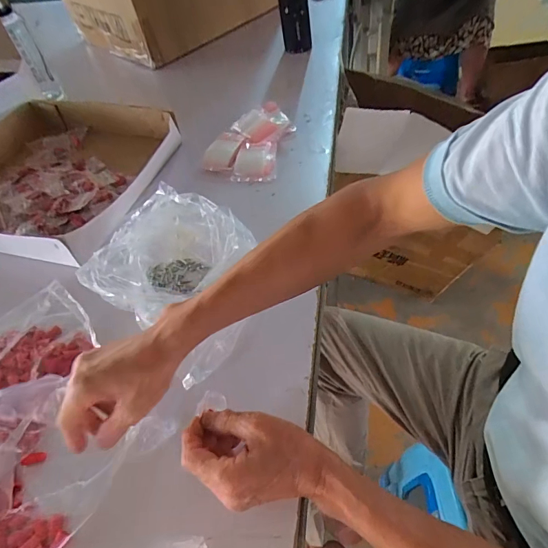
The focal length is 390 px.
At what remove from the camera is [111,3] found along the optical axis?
1024mm

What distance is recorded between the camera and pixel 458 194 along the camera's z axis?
301mm

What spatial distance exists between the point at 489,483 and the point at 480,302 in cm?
113.1

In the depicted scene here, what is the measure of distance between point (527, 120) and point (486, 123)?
34mm

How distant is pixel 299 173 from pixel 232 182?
0.12 m

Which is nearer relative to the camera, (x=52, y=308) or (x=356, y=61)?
(x=52, y=308)

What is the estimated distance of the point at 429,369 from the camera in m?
0.57

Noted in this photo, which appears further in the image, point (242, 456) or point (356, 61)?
point (356, 61)

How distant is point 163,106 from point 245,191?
2.522 feet

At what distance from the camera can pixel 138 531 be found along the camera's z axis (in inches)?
13.75

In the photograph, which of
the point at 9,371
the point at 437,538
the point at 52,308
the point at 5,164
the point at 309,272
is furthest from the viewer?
the point at 5,164

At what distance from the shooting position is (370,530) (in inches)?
11.12

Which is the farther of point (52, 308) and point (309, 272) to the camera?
point (52, 308)

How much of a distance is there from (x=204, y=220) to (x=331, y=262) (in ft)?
0.79

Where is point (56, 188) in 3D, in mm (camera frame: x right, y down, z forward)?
(-375, -144, 714)

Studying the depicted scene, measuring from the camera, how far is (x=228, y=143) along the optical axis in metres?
0.75

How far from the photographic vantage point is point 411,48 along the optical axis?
193.5cm

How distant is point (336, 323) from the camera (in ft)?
2.25

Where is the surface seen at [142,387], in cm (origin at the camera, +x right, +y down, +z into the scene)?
(-11.4, 10.0, 33.6)

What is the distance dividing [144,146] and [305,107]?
335 millimetres

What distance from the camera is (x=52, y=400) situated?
371 millimetres

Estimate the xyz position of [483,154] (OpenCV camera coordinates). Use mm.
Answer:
(152, -85, 286)

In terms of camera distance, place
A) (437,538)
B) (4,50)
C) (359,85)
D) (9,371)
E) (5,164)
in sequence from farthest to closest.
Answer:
(359,85)
(4,50)
(5,164)
(9,371)
(437,538)
